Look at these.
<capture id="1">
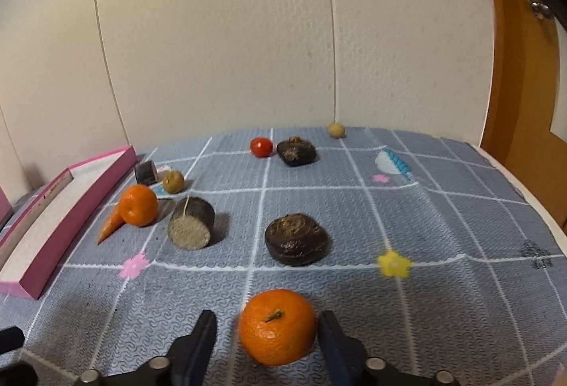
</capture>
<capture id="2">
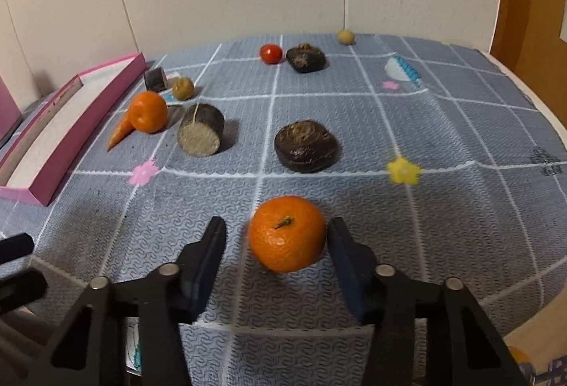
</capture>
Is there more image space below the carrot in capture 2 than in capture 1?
yes
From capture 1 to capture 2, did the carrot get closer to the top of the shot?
yes
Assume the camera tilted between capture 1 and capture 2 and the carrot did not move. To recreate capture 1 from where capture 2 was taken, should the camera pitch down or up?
up
